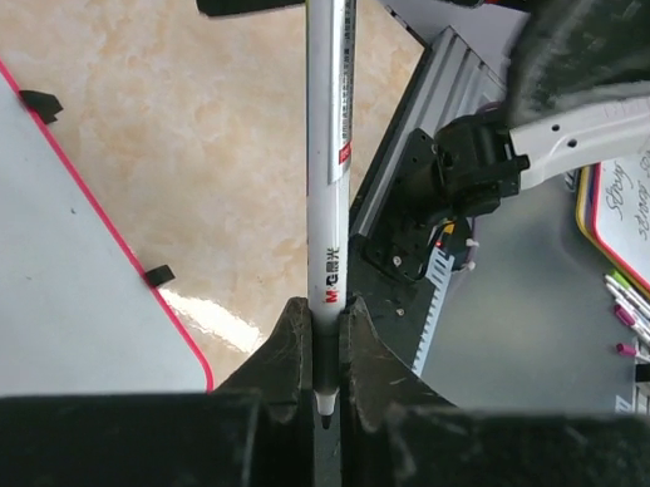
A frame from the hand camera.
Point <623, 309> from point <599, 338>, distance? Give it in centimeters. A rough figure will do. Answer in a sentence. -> Point <623, 309> and point <599, 338> sit about 8 cm from each other.
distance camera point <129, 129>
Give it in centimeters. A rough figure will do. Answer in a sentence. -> From where the picture was taken, point <129, 129> is about 41 cm away.
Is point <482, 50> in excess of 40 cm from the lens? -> Yes
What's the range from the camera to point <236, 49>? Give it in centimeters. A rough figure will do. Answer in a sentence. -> Measured from the camera, point <236, 49> is 49 cm away.
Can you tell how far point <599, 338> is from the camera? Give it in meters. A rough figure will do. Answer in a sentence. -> From where the picture was taken, point <599, 338> is about 0.69 m away.
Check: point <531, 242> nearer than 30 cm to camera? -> No
